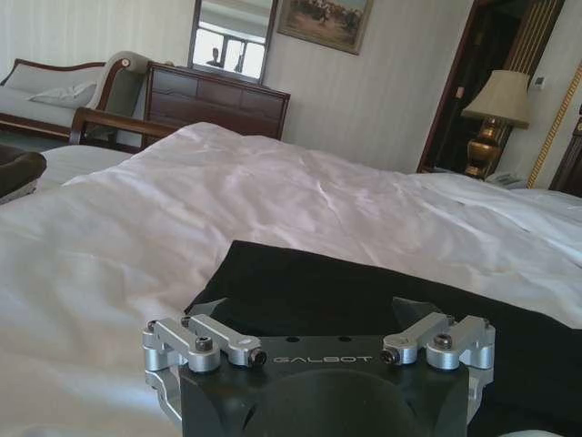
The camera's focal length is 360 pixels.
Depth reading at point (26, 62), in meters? Around 3.02 m.
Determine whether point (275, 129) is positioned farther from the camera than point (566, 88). Yes.
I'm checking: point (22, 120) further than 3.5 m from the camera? No.
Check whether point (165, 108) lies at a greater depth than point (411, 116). No.
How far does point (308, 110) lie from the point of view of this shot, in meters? Around 3.51 m.
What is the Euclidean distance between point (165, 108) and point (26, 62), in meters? Around 1.31 m.
